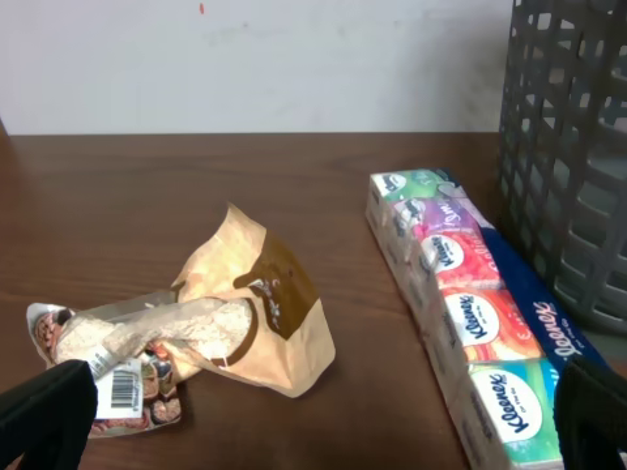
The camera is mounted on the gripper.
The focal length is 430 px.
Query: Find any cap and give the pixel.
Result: cap not found
